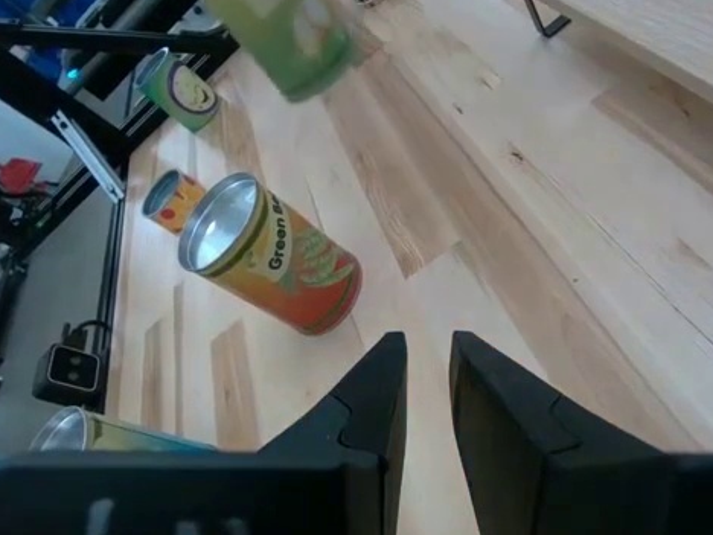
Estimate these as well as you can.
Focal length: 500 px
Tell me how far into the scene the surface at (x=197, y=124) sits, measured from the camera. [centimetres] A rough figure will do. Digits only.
66
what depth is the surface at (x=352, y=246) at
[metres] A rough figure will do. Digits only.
0.37
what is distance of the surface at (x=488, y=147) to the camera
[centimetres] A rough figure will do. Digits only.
33
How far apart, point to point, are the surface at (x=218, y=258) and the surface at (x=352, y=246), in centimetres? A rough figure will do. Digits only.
12
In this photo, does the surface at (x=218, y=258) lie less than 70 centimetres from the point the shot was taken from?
yes
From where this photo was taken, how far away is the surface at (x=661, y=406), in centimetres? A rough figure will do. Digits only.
20
